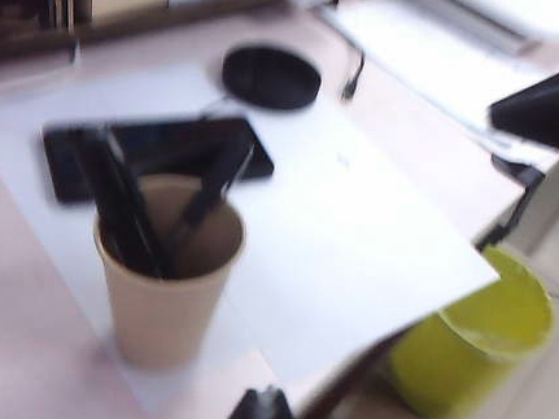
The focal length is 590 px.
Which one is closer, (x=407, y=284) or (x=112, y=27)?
(x=407, y=284)

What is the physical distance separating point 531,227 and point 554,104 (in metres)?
1.531

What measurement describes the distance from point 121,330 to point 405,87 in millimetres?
436

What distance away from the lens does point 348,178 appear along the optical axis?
516 mm

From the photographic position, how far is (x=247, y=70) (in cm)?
59.3

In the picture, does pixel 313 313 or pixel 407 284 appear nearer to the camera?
pixel 313 313

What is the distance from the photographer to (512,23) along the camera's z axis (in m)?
0.738

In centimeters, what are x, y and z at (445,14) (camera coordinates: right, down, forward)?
(23.3, -27.4, 80.1)

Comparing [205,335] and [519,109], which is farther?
[205,335]

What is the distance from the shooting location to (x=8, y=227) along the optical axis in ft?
1.342

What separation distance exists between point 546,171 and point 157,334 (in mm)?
435

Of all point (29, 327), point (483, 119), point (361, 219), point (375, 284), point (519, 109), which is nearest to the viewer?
point (519, 109)

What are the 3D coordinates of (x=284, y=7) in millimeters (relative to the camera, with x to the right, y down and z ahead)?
(6, -254, 727)

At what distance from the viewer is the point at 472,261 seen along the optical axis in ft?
1.543

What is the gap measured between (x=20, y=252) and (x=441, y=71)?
0.506 m

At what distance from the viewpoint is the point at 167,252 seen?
33.5cm

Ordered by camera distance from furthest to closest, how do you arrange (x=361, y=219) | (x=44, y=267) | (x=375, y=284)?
(x=361, y=219), (x=375, y=284), (x=44, y=267)

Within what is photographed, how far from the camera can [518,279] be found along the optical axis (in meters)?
1.129

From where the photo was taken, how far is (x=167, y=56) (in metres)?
0.593

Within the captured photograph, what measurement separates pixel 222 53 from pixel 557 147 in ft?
1.456

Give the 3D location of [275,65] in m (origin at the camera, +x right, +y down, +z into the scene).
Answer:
(-0.004, -0.151, 0.610)

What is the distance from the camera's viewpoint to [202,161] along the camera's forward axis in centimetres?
47.7

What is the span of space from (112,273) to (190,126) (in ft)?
0.752
